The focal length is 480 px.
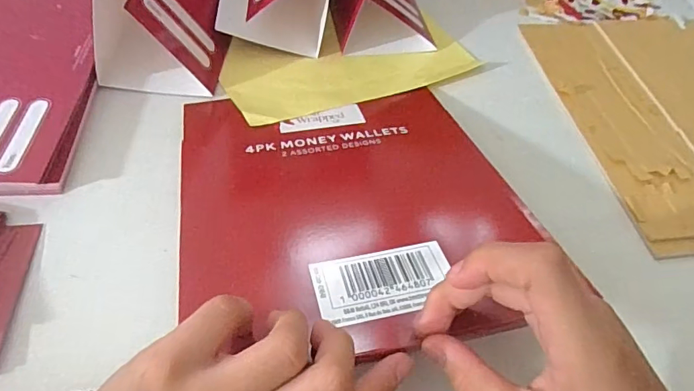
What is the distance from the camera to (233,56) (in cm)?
40.2

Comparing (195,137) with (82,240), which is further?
(195,137)

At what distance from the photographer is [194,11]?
1.224ft

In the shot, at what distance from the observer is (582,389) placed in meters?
0.160

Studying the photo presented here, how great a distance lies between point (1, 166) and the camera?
29.4cm

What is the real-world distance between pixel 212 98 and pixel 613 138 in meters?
0.311

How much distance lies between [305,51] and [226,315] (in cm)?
28.5

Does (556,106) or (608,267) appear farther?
(556,106)

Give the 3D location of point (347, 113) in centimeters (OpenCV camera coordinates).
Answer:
(0.0, -6.0, 35.1)

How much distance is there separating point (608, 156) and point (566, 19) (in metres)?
0.189

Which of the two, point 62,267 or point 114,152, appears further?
point 114,152

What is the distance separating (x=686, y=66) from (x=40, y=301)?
0.532 m

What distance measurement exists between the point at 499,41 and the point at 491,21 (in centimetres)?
3.5

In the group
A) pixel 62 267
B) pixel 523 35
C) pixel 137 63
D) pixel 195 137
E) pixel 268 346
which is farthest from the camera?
pixel 523 35

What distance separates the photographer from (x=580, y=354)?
15.8cm

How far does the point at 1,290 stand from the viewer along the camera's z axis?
0.262 meters

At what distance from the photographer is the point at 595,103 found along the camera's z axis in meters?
0.393

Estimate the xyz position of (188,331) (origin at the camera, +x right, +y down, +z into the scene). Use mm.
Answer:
(-58, 50, 174)

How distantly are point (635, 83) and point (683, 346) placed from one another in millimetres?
234

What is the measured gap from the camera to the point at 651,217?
1.055 feet

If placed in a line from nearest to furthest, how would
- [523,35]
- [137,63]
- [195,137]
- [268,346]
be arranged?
[268,346], [195,137], [137,63], [523,35]

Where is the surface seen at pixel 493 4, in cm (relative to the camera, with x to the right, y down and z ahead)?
(14.9, -19.4, 48.4)

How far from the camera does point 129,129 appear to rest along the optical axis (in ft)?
1.126
